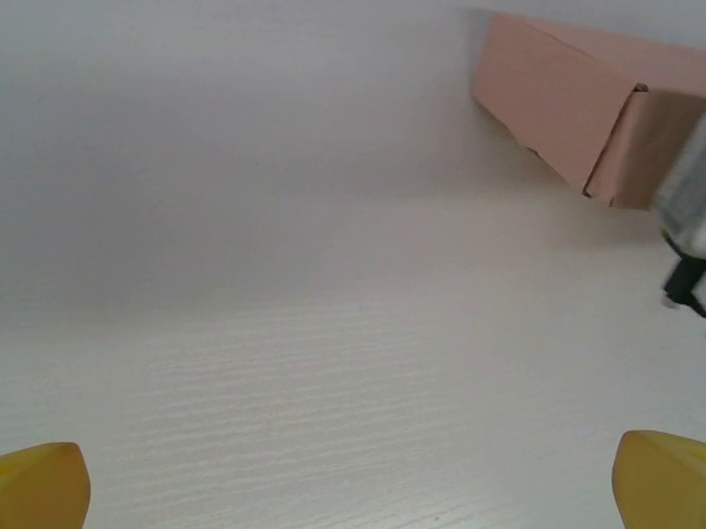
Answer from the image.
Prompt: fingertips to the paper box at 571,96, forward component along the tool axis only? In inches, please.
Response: 4.8 in more.

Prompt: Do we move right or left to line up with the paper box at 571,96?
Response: Going by the photo, right.

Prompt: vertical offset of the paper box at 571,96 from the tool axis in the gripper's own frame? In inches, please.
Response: Estimate: 1.8 in up.

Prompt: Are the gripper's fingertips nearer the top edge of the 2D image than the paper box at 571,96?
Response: No.

